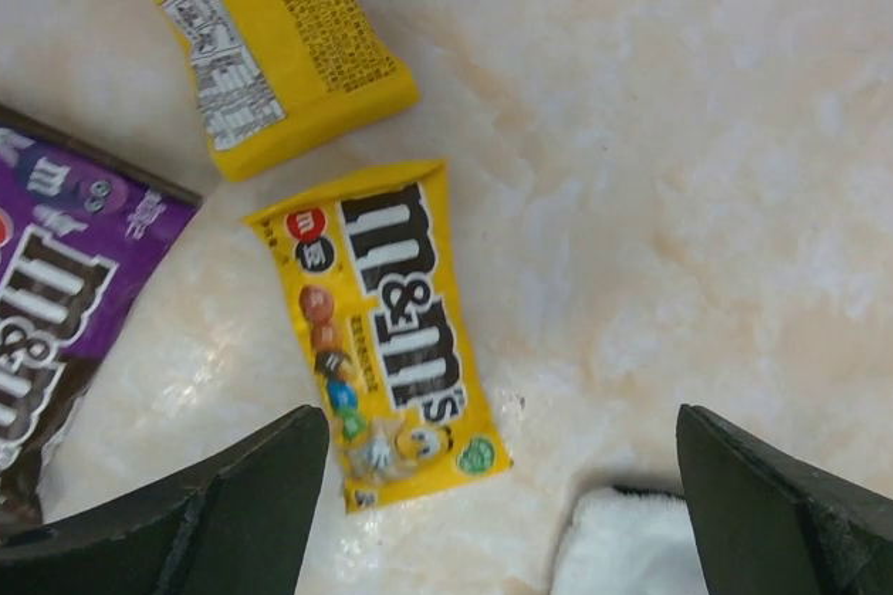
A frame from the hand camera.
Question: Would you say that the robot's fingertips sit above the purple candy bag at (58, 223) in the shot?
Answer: No.

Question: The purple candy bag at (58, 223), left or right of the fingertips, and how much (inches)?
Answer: Maybe 4.9 inches left.

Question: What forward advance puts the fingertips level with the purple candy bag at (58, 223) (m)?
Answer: That'd be 0.054 meters.

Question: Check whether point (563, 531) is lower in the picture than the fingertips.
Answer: Yes.

